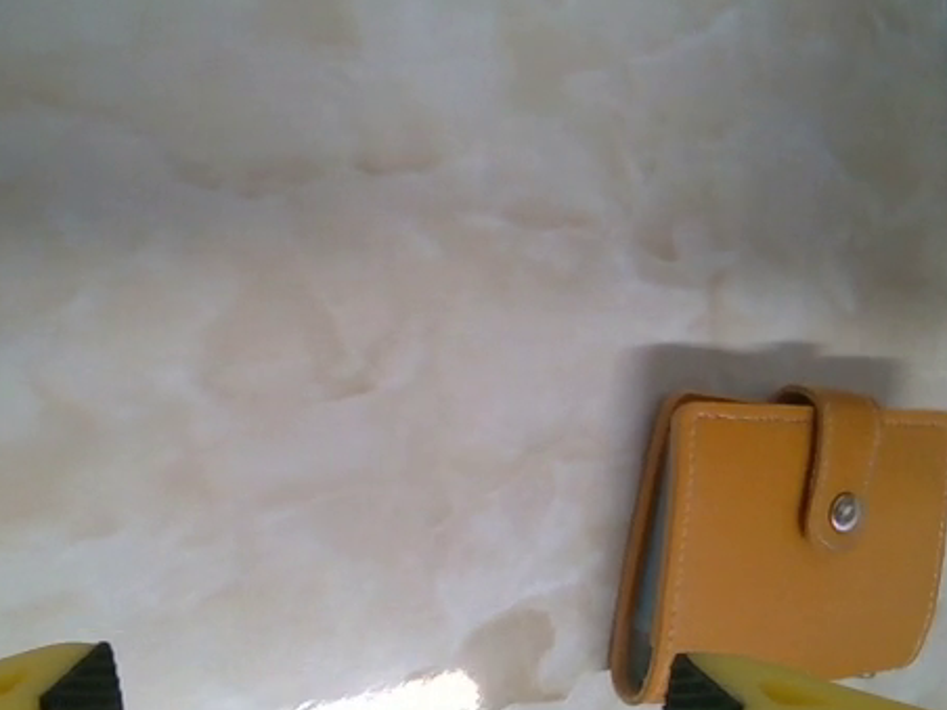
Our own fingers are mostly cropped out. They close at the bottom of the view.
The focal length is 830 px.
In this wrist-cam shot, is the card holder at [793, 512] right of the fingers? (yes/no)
Yes.
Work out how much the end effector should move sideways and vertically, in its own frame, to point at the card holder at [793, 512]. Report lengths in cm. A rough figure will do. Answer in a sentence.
Aligning the claw with the card holder at [793, 512] in gripper coordinates takes 10 cm to the right and 4 cm down.
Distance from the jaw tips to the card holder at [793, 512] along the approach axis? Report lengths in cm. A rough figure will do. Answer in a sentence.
Measured along the approach axis, the fingertips are short of the card holder at [793, 512] by 10 cm.
